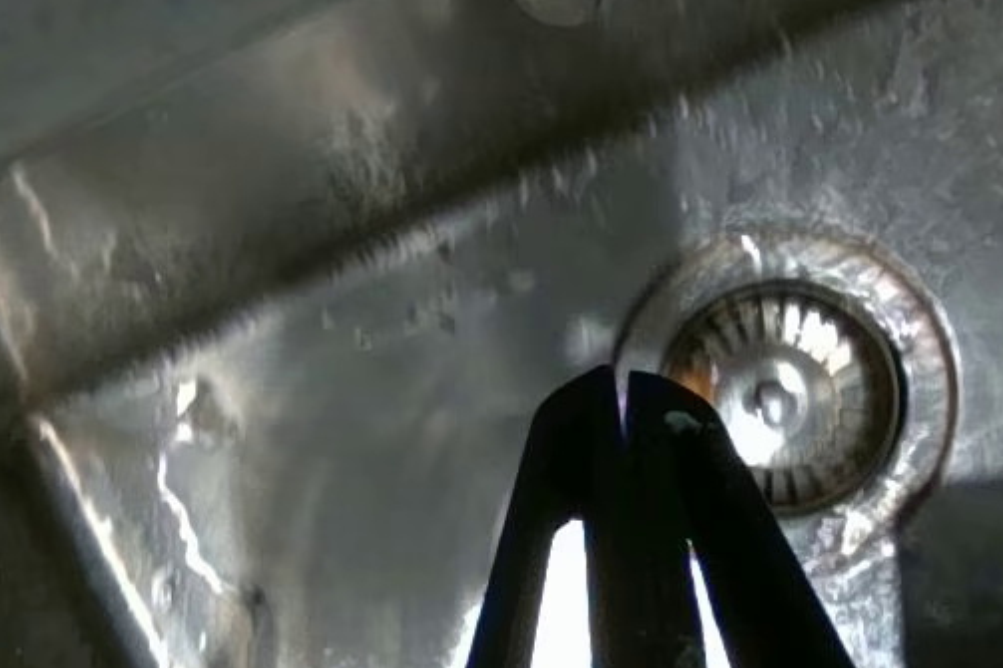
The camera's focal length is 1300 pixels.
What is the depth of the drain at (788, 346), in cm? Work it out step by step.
Real size ≈ 10.9 cm
Opposite edges: (697, 250), (924, 488)
Size in pixels = √((924 - 697)² + (488 - 250)²) = 329 px
Depth = focal length · real size / size in pixels = 1300 · 10.9 / 329 = 43.1 cm
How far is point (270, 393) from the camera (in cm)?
42.5
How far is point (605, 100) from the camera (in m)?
0.41
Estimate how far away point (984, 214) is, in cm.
42.0
